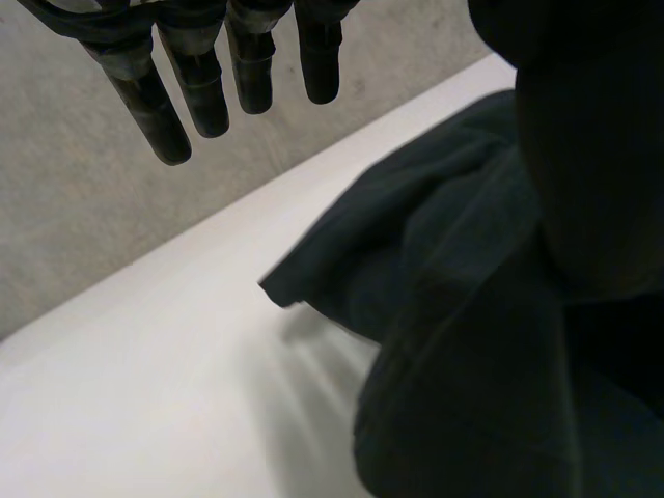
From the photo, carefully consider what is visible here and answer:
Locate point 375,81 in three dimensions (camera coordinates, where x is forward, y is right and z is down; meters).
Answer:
(0.784, 0.081, -0.331)

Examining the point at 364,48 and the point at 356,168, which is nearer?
the point at 356,168

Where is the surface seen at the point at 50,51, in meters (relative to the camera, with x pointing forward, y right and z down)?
(0.575, -0.402, -0.287)

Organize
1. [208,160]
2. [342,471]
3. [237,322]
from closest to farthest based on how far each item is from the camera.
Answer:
[342,471] → [237,322] → [208,160]

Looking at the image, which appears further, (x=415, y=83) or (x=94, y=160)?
(x=415, y=83)

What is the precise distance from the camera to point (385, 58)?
77.8cm

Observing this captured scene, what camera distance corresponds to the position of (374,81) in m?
0.783

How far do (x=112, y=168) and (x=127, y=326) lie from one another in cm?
30.1

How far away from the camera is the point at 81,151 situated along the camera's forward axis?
627mm

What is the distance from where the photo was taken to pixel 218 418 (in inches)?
11.31

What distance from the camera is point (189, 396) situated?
1.052 feet

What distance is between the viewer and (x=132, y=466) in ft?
0.928

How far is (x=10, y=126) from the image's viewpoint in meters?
0.583

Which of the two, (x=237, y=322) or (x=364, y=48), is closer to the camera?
(x=237, y=322)

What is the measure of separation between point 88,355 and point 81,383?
0.185 feet

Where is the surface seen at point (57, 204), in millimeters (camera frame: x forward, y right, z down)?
(636, -434, -75)

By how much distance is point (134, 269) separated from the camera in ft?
2.179

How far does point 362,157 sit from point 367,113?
8.26 inches

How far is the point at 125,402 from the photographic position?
0.351m

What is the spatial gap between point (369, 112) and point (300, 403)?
0.657 m

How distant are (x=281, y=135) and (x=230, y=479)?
616mm

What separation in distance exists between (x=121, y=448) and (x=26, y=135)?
20.55 inches

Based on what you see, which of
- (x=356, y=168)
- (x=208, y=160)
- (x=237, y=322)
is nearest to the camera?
(x=237, y=322)
